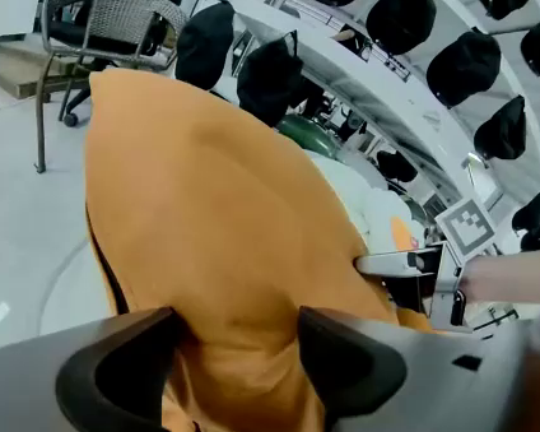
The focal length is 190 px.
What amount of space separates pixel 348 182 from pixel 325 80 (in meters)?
0.681

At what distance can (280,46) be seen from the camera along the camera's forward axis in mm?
379

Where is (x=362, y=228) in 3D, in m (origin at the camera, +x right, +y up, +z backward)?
(0.264, -0.036, -0.540)

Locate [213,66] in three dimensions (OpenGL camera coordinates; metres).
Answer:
(-0.130, 0.381, -0.402)

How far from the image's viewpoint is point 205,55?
1.222 feet

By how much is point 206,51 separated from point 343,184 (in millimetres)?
500

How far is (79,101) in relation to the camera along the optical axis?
0.581 meters

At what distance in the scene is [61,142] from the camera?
0.497m

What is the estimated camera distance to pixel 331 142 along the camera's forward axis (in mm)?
747

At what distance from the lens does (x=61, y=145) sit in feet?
1.603

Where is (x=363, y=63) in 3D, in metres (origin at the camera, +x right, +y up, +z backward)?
(0.260, 0.394, -0.416)

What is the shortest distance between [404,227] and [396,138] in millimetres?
685

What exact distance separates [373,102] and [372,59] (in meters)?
0.157

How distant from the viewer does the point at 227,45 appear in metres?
0.369

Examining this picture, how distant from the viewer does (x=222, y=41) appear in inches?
14.04

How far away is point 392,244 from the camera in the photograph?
1.764ft

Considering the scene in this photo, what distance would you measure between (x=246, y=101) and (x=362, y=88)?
0.327 meters
